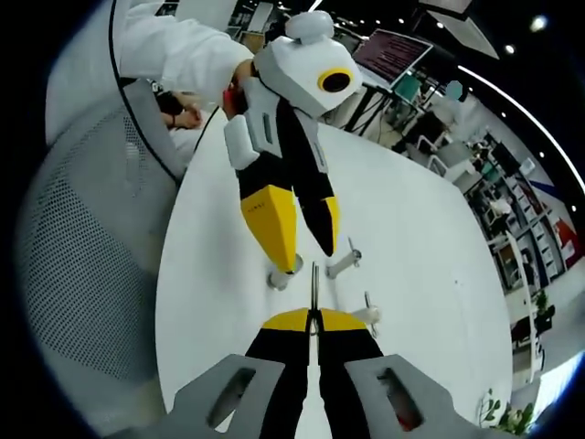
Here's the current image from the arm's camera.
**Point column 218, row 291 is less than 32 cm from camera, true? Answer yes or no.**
yes

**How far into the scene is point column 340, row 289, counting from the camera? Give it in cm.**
approximately 24.8 cm

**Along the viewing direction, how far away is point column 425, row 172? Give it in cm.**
approximately 66.3 cm

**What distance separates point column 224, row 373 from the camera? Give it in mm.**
approximately 43 mm

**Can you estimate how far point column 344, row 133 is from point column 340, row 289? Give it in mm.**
approximately 459 mm

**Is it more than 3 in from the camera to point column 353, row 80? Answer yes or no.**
yes

